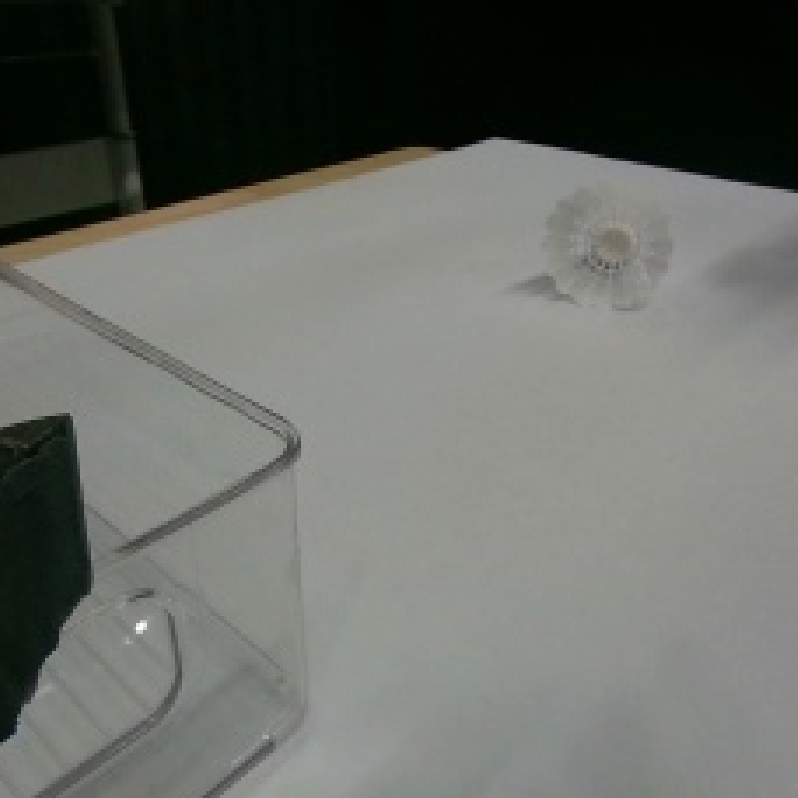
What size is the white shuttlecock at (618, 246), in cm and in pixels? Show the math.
Real span ≈ 6.2 cm
Opposite edges: (547, 246), (670, 246)
Span in the image = 670 - 547 = 123 px
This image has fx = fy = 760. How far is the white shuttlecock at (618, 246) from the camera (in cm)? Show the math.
Depth = focal length · real span / span in the image = 760 · 6.2 / 123 = 38.3 cm
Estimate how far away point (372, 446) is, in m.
0.281
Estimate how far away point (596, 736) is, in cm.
18.0
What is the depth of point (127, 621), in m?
0.125
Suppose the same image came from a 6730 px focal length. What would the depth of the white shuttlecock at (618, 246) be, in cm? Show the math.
Depth = focal length · real span / span in the image = 6730 · 6.2 / 123 = 339.2 cm
